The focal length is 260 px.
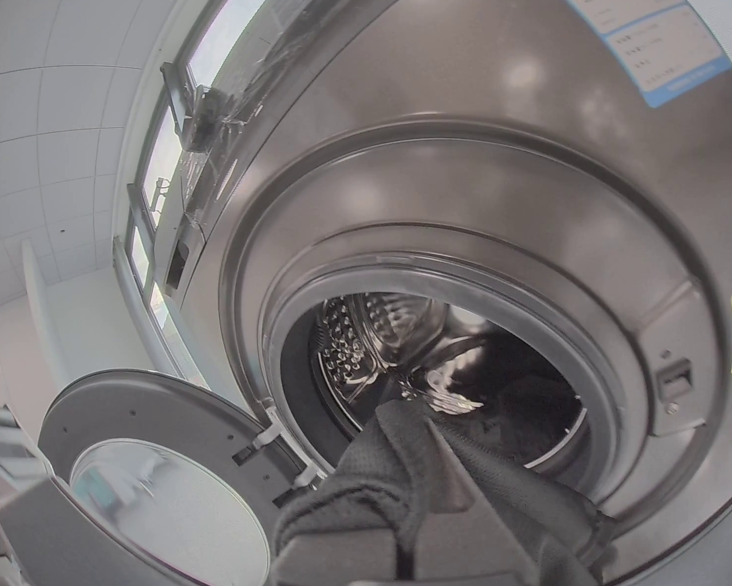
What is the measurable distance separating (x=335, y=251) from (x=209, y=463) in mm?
307

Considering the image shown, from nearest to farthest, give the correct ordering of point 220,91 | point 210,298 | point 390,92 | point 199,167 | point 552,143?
point 552,143
point 390,92
point 220,91
point 199,167
point 210,298

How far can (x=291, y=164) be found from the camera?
151 millimetres

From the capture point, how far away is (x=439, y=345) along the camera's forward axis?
1.562 feet

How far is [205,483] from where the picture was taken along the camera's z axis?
0.252 meters

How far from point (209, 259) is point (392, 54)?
0.242 m

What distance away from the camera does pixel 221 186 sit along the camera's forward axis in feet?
0.631

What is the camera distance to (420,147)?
0.113 m

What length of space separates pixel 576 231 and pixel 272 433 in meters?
0.371

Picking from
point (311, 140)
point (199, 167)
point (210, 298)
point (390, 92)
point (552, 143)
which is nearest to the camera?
point (552, 143)

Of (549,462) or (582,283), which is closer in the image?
(582,283)

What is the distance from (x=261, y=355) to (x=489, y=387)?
43.3 cm

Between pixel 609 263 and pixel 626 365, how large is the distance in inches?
2.30

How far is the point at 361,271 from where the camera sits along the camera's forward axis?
0.153m

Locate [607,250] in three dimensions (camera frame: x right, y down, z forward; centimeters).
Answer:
(10.9, -1.8, 8.5)

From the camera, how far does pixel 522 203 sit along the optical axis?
10.0 cm

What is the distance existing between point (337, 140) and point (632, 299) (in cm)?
17.6

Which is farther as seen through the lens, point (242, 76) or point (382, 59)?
point (242, 76)

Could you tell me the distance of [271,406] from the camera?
311 mm

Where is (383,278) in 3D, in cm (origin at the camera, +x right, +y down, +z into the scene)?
(1.0, -0.8, 14.6)

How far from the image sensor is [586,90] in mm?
62

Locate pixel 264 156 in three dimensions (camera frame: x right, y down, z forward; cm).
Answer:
(-7.2, -9.3, 15.9)

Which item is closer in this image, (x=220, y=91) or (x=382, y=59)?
(x=382, y=59)
